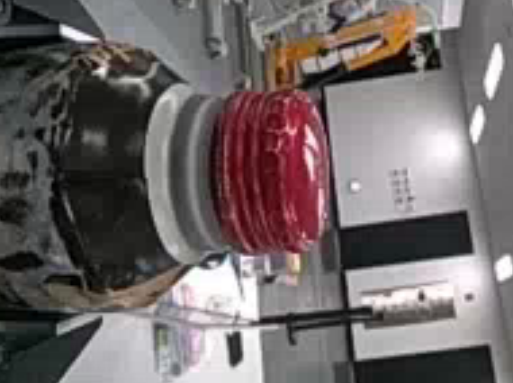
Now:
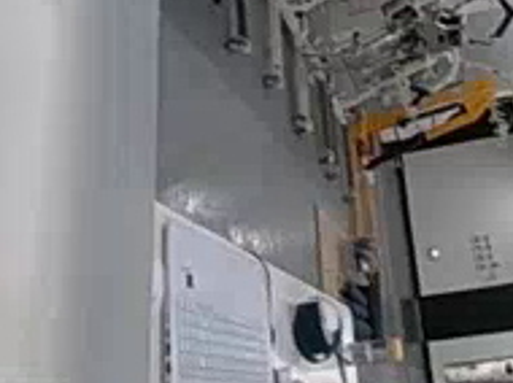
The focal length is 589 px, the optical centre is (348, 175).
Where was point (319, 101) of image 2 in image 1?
[236, 24]
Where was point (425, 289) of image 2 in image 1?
[344, 221]
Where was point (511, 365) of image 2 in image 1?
[423, 292]
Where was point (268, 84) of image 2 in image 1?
[178, 4]
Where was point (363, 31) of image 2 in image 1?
out of view
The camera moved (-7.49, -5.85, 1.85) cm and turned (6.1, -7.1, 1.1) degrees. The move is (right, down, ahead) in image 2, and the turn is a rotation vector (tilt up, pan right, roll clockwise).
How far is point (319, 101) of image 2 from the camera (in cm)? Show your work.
Same point in image 1: (236, 24)
Lens distortion: small
Corrected for the turn = (236, 24) rotated by (-6.1, 7.1, -1.1) degrees = (310, 93)
Parallax in x = 310 − 319 = -9 px, too small to triangulate
Estimated depth ≈ 472.6 cm
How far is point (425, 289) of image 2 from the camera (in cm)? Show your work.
Same point in image 1: (344, 221)
Lens distortion: small
Corrected for the turn = (344, 221) rotated by (-6.1, 7.1, -1.1) degrees = (419, 285)
Parallax in x = 419 − 425 = -6 px, too small to triangulate
Estimated depth ≈ 653.3 cm
